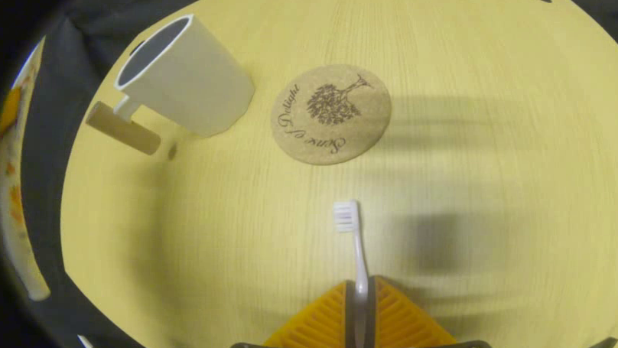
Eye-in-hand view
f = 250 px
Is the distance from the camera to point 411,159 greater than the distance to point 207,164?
No

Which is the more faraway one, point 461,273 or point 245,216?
Point 245,216

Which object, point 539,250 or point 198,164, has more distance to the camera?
Point 198,164

